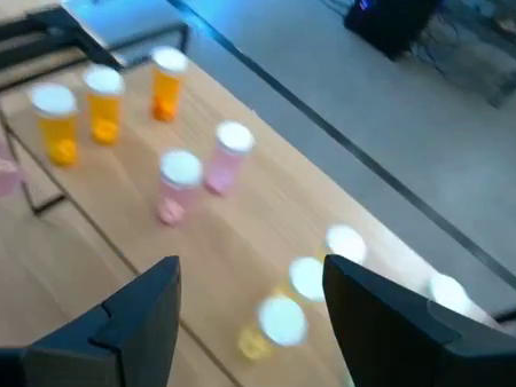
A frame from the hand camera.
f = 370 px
end effector tip to the orange-yellow medicine bottle @ (x=102, y=78) distance: 8.7 inches.
the yellow bottle @ (x=51, y=96) in-plane end effector correction: Left: 5.0 inches; up: 1.5 inches.
horizontal and vertical gripper correction for the white cap @ (x=282, y=322): Right: 0.9 inches; down: 2.9 inches.
the yellow bottle @ (x=51, y=96) forward distance from tips along the gripper's axis: 6.6 inches.
